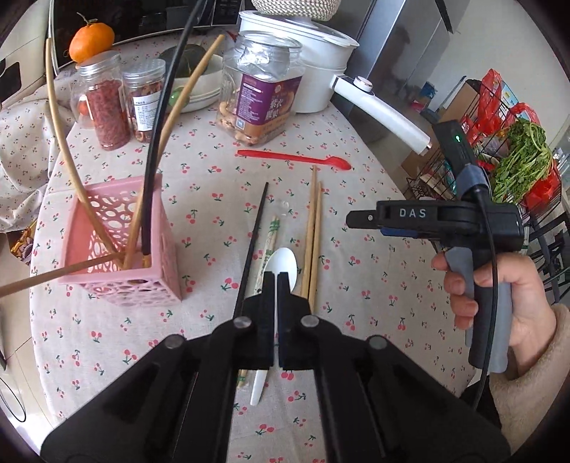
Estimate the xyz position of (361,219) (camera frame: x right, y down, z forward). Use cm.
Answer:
(8.4, -0.4, 20.2)

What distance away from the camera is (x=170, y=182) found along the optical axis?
25.1cm

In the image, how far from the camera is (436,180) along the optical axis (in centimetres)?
48.2

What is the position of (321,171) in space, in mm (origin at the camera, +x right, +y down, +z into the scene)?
(71, -80, 326)

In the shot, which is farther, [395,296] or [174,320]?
[395,296]

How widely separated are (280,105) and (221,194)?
15.4 centimetres

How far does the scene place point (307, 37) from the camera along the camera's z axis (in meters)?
0.237

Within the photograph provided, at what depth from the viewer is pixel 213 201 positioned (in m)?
0.254

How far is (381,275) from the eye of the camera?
25.2cm

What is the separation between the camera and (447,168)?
42.1cm

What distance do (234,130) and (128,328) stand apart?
293 mm

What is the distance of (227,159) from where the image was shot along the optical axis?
0.961 ft

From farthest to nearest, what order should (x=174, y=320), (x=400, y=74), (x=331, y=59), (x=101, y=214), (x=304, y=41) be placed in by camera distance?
1. (x=400, y=74)
2. (x=331, y=59)
3. (x=304, y=41)
4. (x=174, y=320)
5. (x=101, y=214)

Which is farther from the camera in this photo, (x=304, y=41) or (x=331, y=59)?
(x=331, y=59)

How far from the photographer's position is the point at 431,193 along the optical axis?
1.594 ft

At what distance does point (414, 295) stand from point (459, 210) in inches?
7.30

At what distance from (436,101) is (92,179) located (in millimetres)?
2859

